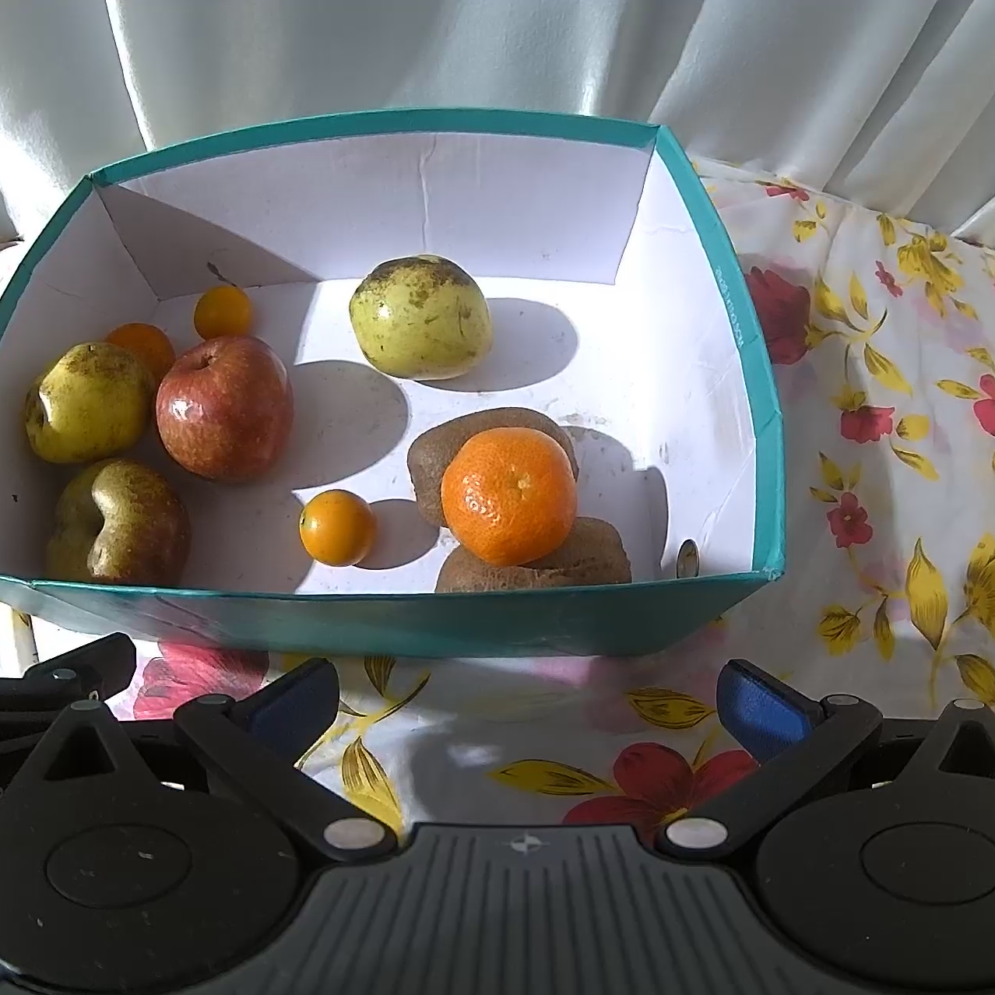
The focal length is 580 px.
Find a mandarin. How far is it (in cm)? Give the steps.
Location: (507, 490)
Edge pixels: (499, 428), (519, 565)
Apparent span = sqrt((519 - 499)^2 + (565 - 428)^2) = 138 px
True span: about 4.4 cm
Distance = focal length * true span / apparent span = 580 * 4.4 / 138 = 18.5 cm
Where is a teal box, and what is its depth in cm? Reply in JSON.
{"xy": [593, 240], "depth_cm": 26.9}
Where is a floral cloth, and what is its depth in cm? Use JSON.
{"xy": [965, 546], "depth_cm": 26.0}
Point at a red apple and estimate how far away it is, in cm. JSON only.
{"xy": [226, 399], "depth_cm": 19.8}
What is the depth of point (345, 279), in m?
0.289
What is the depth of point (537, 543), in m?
0.183
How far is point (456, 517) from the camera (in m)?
0.187
